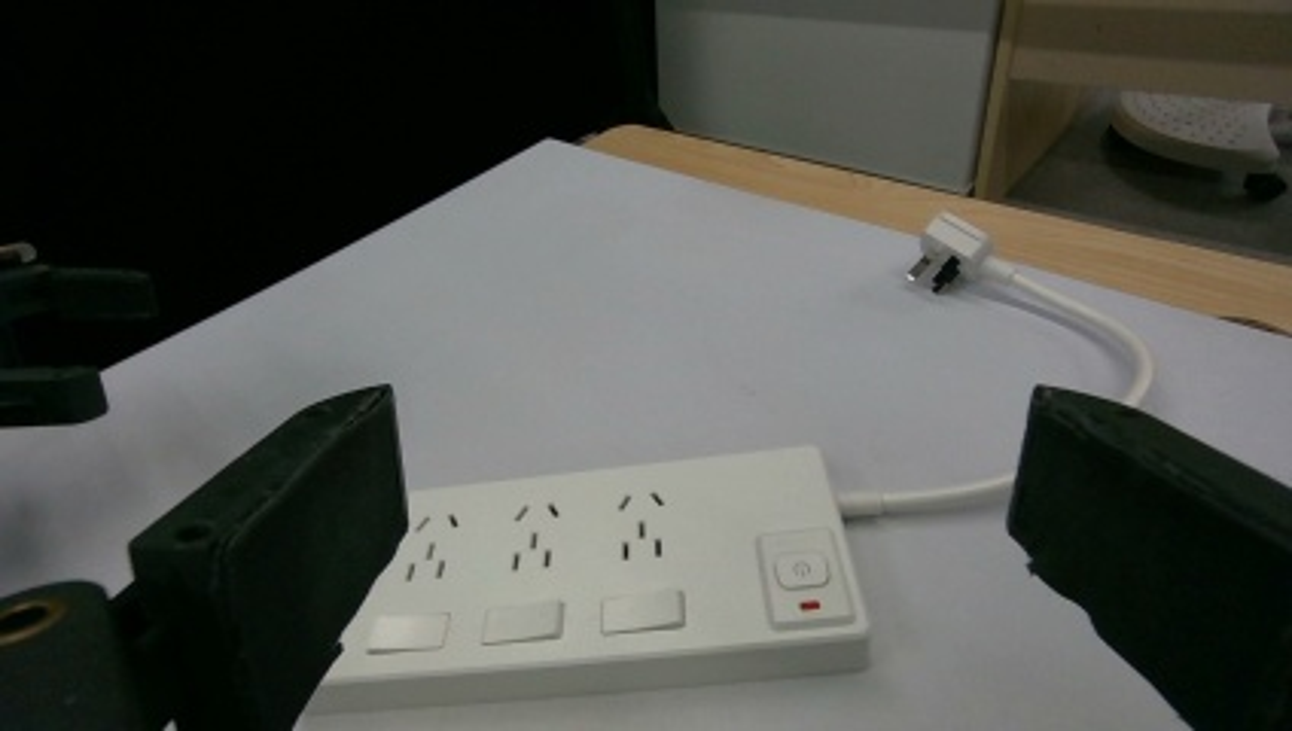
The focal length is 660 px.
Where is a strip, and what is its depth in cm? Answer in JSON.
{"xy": [610, 580], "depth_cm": 24.6}
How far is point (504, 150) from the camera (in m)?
1.310
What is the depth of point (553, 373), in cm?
38.1
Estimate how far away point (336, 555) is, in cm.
7.4
